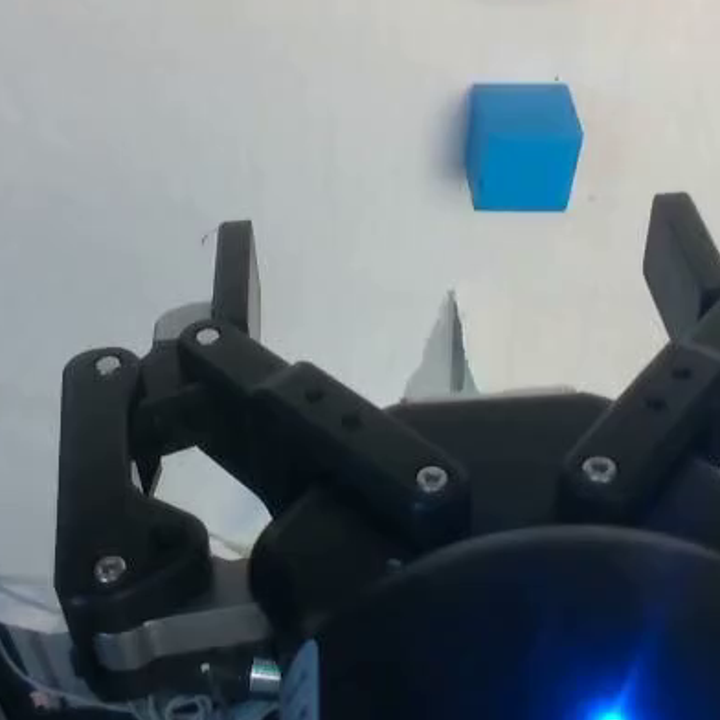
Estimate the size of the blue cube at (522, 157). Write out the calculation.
Actual size ≈ 6.8 cm
Opposite edges: (522, 83), (522, 212)
Size in the image = 212 − 83 = 129 px
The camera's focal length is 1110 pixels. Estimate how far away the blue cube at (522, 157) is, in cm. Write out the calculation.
Depth = focal length × actual size ÷ size in the image = 1110 × 6.8 ÷ 129 = 58.5 cm
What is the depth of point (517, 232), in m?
0.664
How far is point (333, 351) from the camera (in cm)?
73.6
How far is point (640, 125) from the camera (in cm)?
61.3
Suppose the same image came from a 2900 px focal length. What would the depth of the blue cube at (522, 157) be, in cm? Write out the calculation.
Depth = focal length × actual size ÷ size in the image = 2900 × 6.8 ÷ 129 = 152.9 cm
